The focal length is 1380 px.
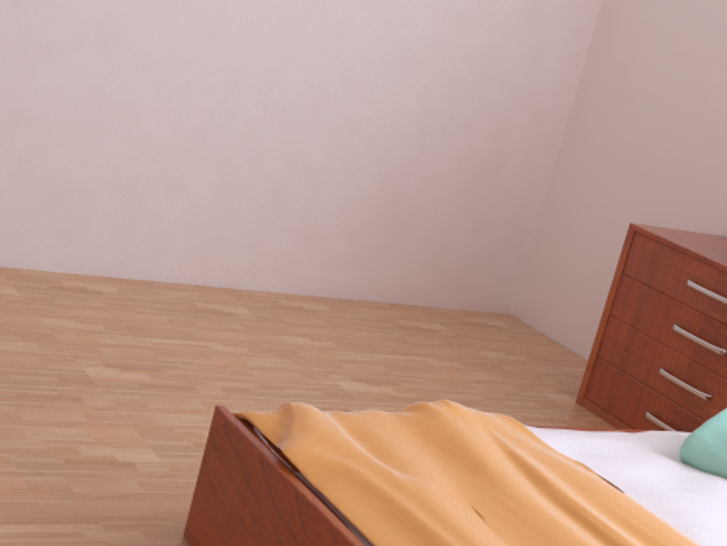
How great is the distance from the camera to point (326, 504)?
2544 mm

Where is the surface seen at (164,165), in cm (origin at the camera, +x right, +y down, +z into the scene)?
(-66, -36, 453)

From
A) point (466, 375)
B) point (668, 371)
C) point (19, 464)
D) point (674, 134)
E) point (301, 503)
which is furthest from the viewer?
point (674, 134)

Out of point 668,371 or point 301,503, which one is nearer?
point 301,503

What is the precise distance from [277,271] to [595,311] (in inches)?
46.7

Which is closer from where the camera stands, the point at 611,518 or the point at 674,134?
the point at 611,518

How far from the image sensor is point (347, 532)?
95.2 inches

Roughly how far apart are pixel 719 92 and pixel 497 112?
32.7 inches

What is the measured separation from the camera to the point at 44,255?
4.42m

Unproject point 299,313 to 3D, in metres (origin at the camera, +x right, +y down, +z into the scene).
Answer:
(-0.22, 0.14, 4.75)

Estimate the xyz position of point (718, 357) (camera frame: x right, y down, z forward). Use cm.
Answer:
(103, 24, 412)

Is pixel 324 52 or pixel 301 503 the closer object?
pixel 301 503

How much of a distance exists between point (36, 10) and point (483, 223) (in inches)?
77.3

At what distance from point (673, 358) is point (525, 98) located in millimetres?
1352

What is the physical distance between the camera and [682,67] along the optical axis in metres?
4.87

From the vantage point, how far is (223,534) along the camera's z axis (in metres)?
2.76

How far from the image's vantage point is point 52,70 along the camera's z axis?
4.22m

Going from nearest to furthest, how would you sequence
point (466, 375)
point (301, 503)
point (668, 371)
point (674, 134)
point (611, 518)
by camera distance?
point (301, 503)
point (611, 518)
point (668, 371)
point (466, 375)
point (674, 134)

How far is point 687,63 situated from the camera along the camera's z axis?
15.9 feet

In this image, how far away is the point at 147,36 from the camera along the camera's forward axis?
435 cm

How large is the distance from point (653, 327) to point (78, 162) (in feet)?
6.16

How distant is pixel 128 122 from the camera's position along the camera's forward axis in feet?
14.5

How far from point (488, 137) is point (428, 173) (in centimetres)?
28
